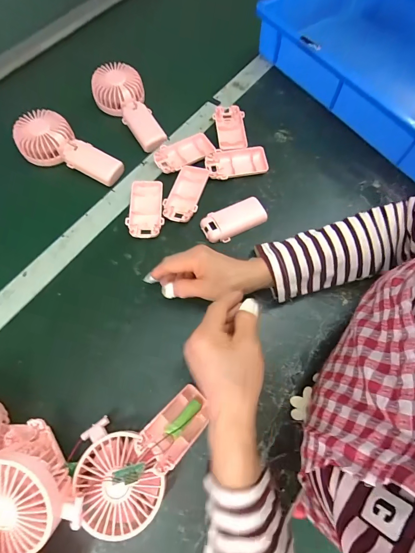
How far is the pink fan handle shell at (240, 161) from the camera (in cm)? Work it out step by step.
Opposite edges: (205, 167), (266, 157)
True size ≈ 10.1 cm
Size in the image = √((266 - 205)² + (167 - 157)²) = 62 px
Focal length ≈ 310 px
Depth = focal length × true size / size in the image = 310 × 10.1 / 62 = 50.5 cm
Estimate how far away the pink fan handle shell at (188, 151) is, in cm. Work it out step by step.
Opposite edges: (155, 164), (208, 139)
True size ≈ 9.6 cm
Size in the image = √((208 - 155)² + (164 - 139)²) = 59 px
Depth = focal length × true size / size in the image = 310 × 9.6 / 59 = 50.4 cm
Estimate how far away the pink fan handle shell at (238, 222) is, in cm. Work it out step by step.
Opposite edges: (204, 234), (262, 205)
True size ≈ 9.7 cm
Size in the image = √((262 - 204)² + (234 - 205)²) = 65 px
Depth = focal length × true size / size in the image = 310 × 9.7 / 65 = 46.3 cm
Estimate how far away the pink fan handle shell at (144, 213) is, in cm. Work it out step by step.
Opposite edges: (144, 180), (144, 238)
True size ≈ 8.7 cm
Size in the image = 238 - 180 = 58 px
Depth = focal length × true size / size in the image = 310 × 8.7 / 58 = 46.5 cm
